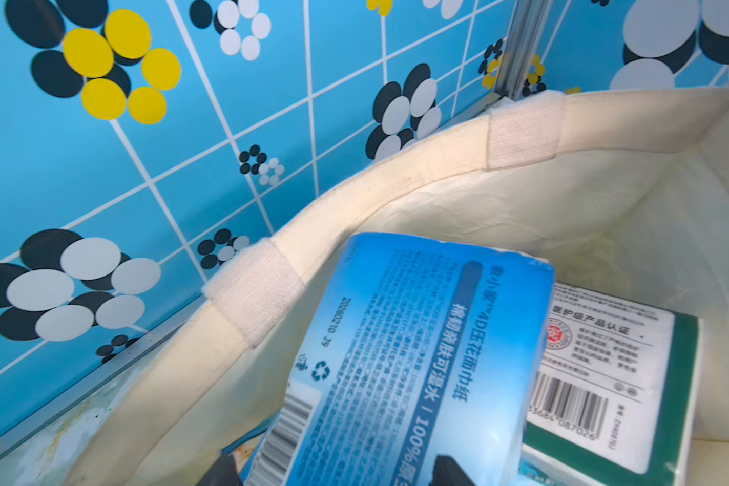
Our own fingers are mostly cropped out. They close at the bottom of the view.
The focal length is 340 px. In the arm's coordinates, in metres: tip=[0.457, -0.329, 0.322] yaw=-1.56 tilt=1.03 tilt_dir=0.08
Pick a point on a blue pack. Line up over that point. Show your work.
Blue pack: pixel (418, 361)
Going straight down, the gripper lands at: (337, 482)
Gap right in the image ≈ 0.032 m
Gap up in the image ≈ 0.038 m
Image right, in the arm's axes = (cos(yaw), sin(yaw)) = (cos(-1.56), sin(-1.56)) = (0.011, -1.000)
Image up, in the arm's axes = (-sin(yaw), cos(yaw)) = (1.000, 0.011)
Move = gap right * image right + gap up * image up = 0.032 * (0.011, -1.000) + 0.038 * (1.000, 0.011) = (0.038, -0.032) m
Goal = tip + move = (0.457, -0.329) + (0.038, -0.032) = (0.495, -0.361) m
Distance to move = sqrt(0.038^2 + (-0.032)^2) = 0.050 m
Lined up already (within 0.02 m)? 0.050 >= 0.02, so no
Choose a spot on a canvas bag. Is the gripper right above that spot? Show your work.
Canvas bag: pixel (646, 188)
Going straight down, the gripper lands at: (337, 482)
Gap right in the image ≈ 0.173 m
Gap up in the image ≈ 0.133 m
Image right, in the arm's axes = (cos(yaw), sin(yaw)) = (cos(-1.56), sin(-1.56)) = (0.011, -1.000)
Image up, in the arm's axes = (-sin(yaw), cos(yaw)) = (1.000, 0.011)
Move = gap right * image right + gap up * image up = 0.173 * (0.011, -1.000) + 0.133 * (1.000, 0.011) = (0.135, -0.172) m
Goal = tip + move = (0.457, -0.329) + (0.135, -0.172) = (0.592, -0.501) m
Distance to move = sqrt(0.135^2 + (-0.172)^2) = 0.219 m
Lined up (within 0.02 m)? 0.219 >= 0.02, so no
